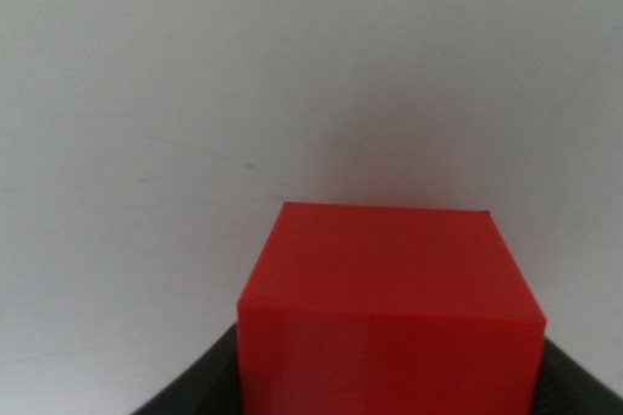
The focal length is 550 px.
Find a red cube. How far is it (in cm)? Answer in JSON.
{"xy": [387, 320], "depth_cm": 9.6}
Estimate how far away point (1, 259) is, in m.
0.15
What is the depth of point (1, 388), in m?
0.17
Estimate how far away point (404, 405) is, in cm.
10.0
